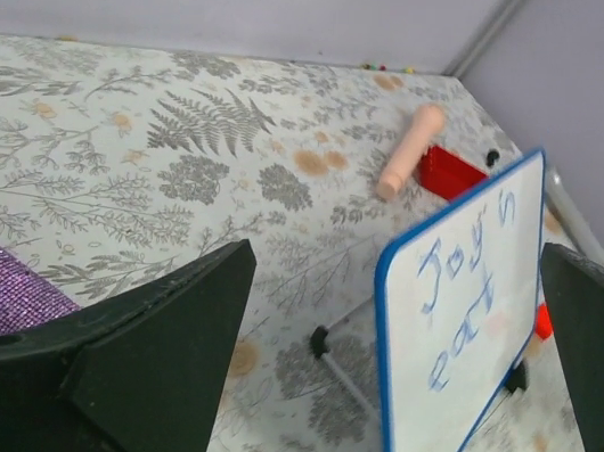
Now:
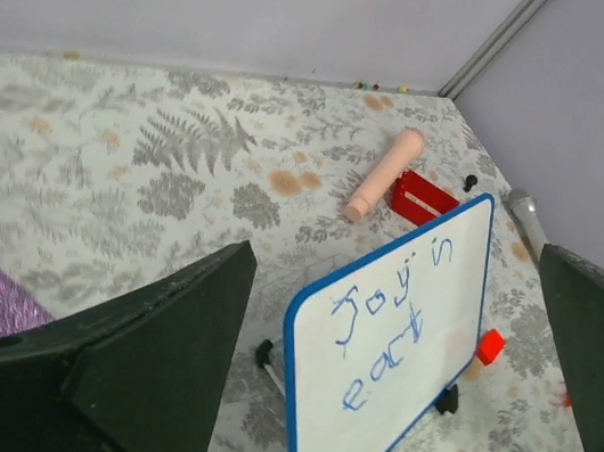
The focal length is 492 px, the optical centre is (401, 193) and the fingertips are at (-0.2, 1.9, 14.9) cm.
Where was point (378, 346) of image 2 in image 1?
[458, 315]
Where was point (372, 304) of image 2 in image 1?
[453, 264]
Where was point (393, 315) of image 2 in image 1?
[470, 279]
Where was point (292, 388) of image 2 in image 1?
[384, 361]
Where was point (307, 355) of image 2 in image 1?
[398, 323]
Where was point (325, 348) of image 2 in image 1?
[414, 315]
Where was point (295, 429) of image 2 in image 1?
[391, 409]
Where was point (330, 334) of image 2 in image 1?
[418, 298]
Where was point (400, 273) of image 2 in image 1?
[475, 230]
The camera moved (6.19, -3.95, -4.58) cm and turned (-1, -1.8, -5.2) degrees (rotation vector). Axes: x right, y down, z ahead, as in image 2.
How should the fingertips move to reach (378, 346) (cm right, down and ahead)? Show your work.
Same point in image 1: (458, 315)
Lens distortion: small
With the camera's turn undone = (458, 315) rotated by (1, 1.8, 5.2) degrees = (463, 312)
Disparity in x = 463 - 378 = 85 px
Pixels from centre = 463 - 401 = 62 px
Depth = (focal length × move right - pixels from centre × move ahead) / disparity = (492 × 6.19 - 62 × (-4.58)) / 85 = (3045.48 - (-283.96)) / 85 = 3329.44 / 85 = 39.2 cm
Right of the camera = (x - centre x) × depth / focal length = (378 - 401) × 39.2 / 492 = -1.8 cm
Down from the camera = (y - centre y) × depth / focal length = (346 - 193) × 39.2 / 492 = 12.2 cm
From the fingertips = (right, down, depth) - fingertips = (-1.8, 12.2, 39.2) - (-0.2, 1.9, 14.9) = (-1.6, 10.3, 24.3) cm
Between the fingers? no
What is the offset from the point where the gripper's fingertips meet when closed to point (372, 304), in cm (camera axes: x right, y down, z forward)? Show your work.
Same point in image 1: (453, 264)
Lens distortion: small
With the camera's turn undone = (453, 264) rotated by (1, 1.8, 5.2) degrees = (462, 261)
Disparity in x = 462 - 372 = 90 px
Pixels from centre = 462 - 401 = 61 px
Depth = (focal length × move right - pixels from centre × move ahead) / disparity = (492 × 6.19 - 61 × (-4.58)) / 90 = (3045.48 - (-279.38)) / 90 = 3324.86 / 90 = 36.9 cm
Right of the camera = (x - centre x) × depth / focal length = (372 - 401) × 36.9 / 492 = -2.2 cm
Down from the camera = (y - centre y) × depth / focal length = (304 - 193) × 36.9 / 492 = 8.3 cm
From the fingertips = (right, down, depth) - fingertips = (-2.2, 8.3, 36.9) - (-0.2, 1.9, 14.9) = (-2.0, 6.4, 22.0) cm
Between the fingers? no
